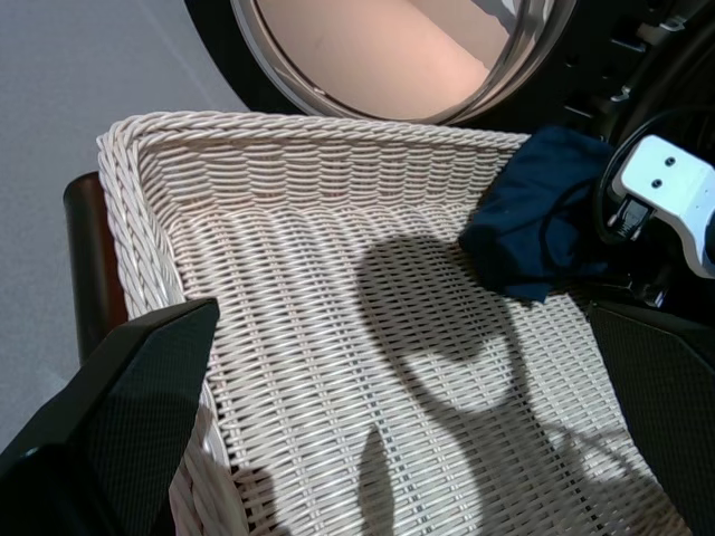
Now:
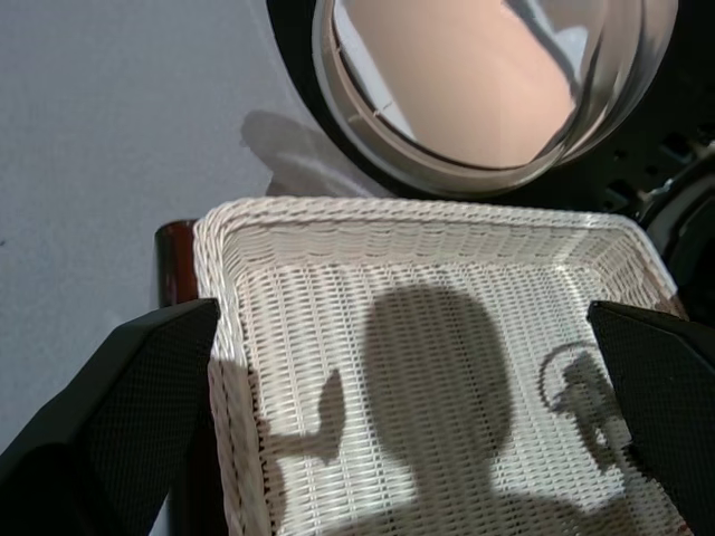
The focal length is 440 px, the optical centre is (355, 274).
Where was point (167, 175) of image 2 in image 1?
hidden
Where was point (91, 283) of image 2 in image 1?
[22, 333]
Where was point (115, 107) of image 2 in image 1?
[39, 152]
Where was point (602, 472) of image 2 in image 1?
hidden
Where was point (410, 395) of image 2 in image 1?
[405, 342]
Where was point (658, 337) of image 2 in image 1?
on the gripper
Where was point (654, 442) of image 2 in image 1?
on the gripper
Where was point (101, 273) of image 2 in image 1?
[33, 320]
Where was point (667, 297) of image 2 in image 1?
hidden
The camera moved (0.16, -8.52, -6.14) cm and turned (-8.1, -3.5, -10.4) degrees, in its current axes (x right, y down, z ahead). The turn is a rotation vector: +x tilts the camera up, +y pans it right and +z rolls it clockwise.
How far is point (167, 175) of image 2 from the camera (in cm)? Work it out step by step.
Same point in image 1: hidden, so can't triangulate
Depth by eye ≈ 68.5 cm
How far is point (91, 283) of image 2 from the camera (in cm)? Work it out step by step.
Same point in image 1: (22, 333)
Lens distortion: small
Corrected for the turn = (22, 333) rotated by (8.1, 3.5, 10.4) degrees = (63, 214)
Shift in y = 214 - 283 = -69 px
Pixels from centre = 214 - 274 = -60 px
Depth = (focal length × move down - pixels from centre × move ahead) / shift = (440 × (-8.52) - (-60) × (-6.14)) / (-69) = (-3748.8 - 368.4) / (-69) = -4117.2 / (-69) = 59.7 cm
